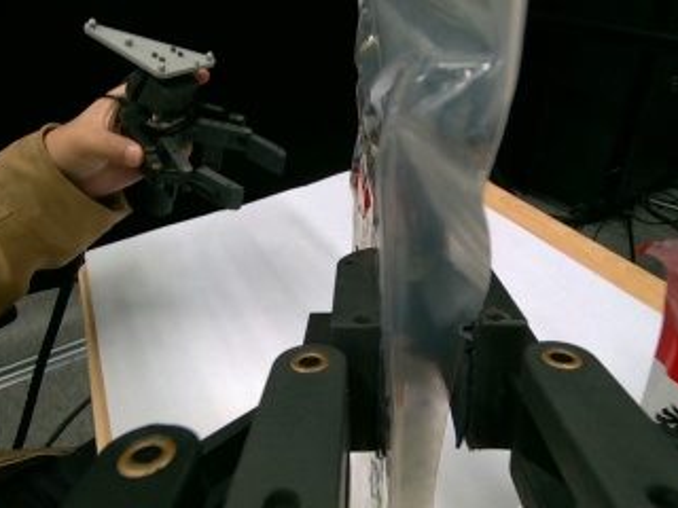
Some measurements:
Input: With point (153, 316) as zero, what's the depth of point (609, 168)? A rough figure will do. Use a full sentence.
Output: Along the depth axis, point (609, 168) lies beyond point (153, 316) by 104 centimetres.
